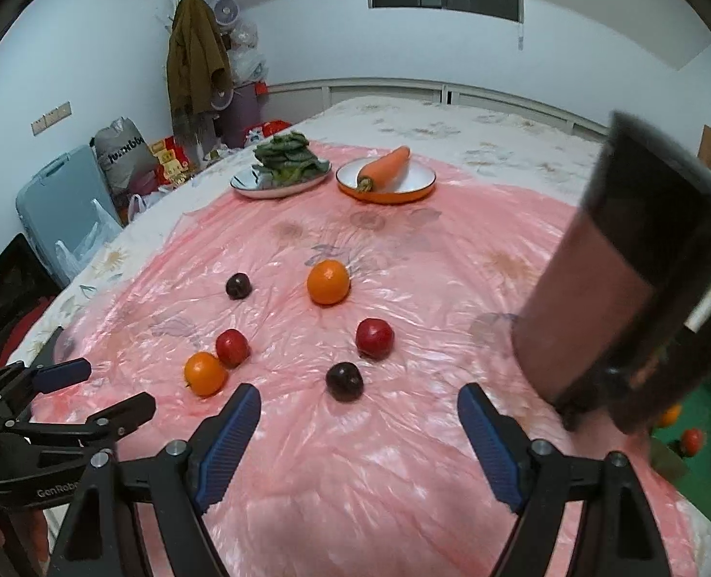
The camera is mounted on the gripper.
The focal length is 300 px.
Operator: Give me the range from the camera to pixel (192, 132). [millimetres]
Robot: 1485 mm
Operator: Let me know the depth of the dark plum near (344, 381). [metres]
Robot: 0.210 m
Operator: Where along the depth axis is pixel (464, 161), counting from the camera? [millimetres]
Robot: 570 mm
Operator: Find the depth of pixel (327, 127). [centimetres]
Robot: 81.3 cm
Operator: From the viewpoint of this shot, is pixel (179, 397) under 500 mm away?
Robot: Yes
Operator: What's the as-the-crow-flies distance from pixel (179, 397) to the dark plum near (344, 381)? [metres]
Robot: 0.150 m
